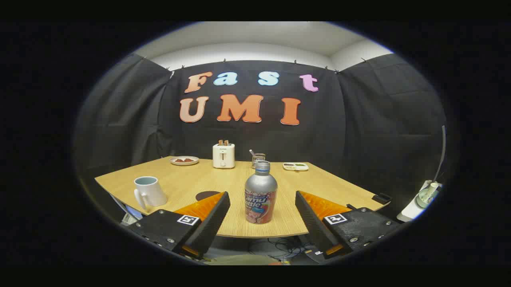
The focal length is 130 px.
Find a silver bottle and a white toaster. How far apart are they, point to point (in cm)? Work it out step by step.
Silver bottle: pixel (260, 193), depth ≈ 23.0 cm
White toaster: pixel (224, 155), depth ≈ 70.7 cm
Gap across the image ≈ 20.5 cm
Depth gap = 70.7 - 23.0 = 47.7 cm
Total distance = sqrt(gap across the image^2 + depth gap^2) = sqrt(20.5^2 + 47.7^2) = 51.9 cm
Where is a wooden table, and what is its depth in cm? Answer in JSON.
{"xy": [187, 179], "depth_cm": 48.3}
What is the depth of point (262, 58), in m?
0.906
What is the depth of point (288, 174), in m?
0.627
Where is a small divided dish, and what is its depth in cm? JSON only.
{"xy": [295, 166], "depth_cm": 73.2}
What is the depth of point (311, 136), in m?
0.895
